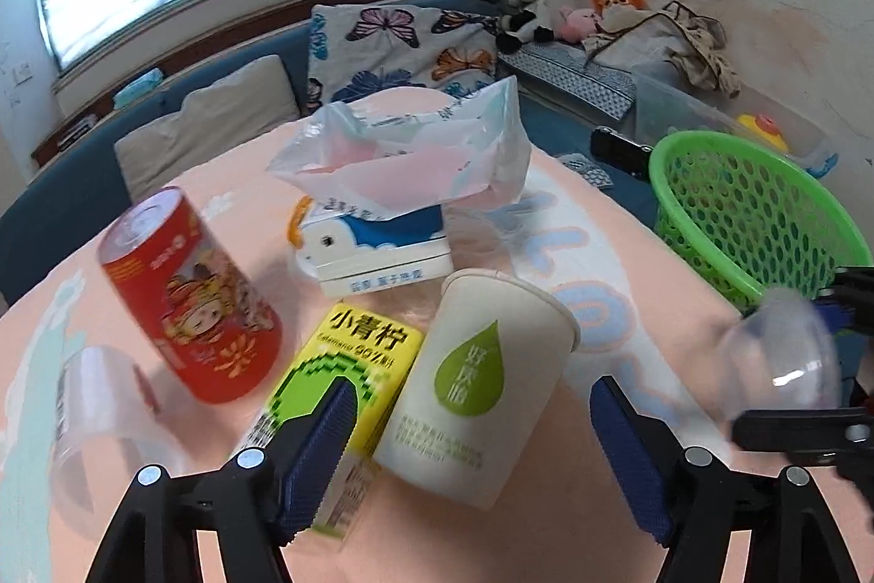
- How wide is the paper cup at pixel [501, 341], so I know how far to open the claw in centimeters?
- About 5.2 centimetres.
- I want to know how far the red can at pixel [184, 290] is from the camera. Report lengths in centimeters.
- 13.7 centimetres from the camera.
